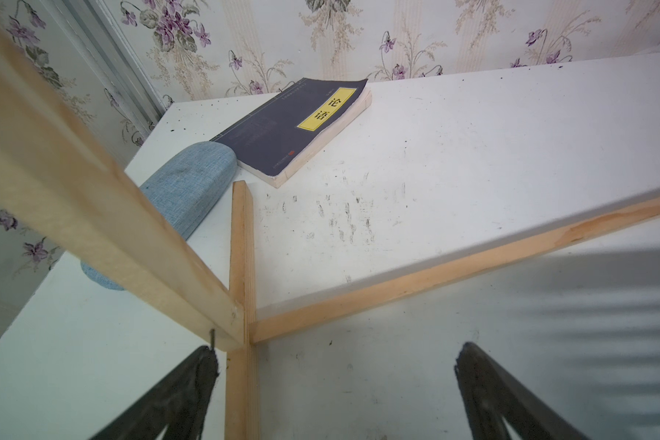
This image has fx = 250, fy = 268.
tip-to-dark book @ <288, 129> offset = Left 6 centimetres, up 4 centimetres, forward 26 centimetres
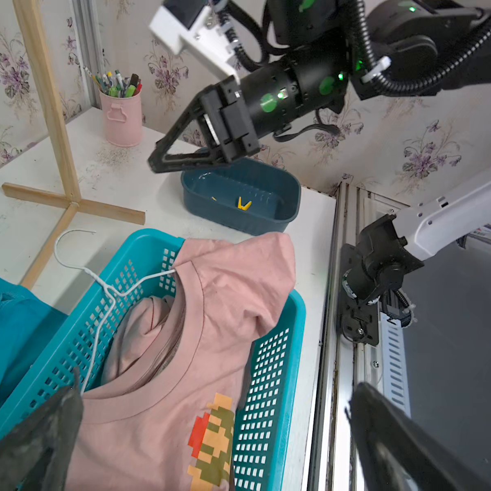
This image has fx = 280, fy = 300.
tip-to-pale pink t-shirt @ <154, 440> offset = Left 7 centimetres, down 22 centimetres, forward 11 centimetres
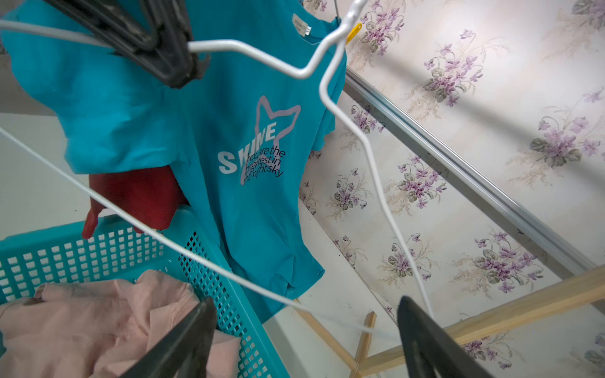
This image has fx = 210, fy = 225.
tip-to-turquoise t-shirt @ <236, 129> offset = Left 10 centimetres, up 2 centimetres, forward 23 centimetres
